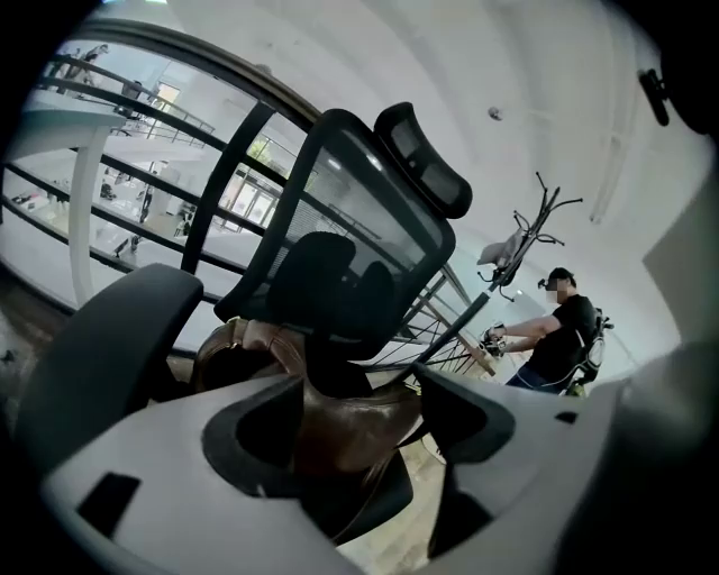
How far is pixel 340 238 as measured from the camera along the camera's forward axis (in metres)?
0.35

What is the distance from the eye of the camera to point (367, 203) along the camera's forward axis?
357 millimetres

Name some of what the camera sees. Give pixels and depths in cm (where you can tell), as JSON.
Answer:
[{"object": "bag", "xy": [343, 431]}, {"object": "black office chair", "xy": [360, 212], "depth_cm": 35.6}]

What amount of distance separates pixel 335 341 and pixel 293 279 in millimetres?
211

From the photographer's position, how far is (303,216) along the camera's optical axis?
11.94 inches

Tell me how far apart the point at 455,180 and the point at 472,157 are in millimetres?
3624

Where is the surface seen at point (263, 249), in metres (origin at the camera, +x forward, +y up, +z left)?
(0.283, 0.070, 0.181)

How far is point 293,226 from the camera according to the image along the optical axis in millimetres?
300

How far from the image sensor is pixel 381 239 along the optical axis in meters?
0.40

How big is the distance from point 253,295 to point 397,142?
1.535ft

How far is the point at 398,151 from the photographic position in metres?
0.34

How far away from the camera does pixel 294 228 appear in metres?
0.30

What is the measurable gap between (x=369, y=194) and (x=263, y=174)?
1.171 feet

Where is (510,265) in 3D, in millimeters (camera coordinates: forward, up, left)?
(630, 102, -686)

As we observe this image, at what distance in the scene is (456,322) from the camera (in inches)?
29.43

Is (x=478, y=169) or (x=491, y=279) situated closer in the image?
(x=491, y=279)

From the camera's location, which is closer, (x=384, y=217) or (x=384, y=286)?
(x=384, y=217)

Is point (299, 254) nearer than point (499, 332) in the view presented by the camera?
Yes
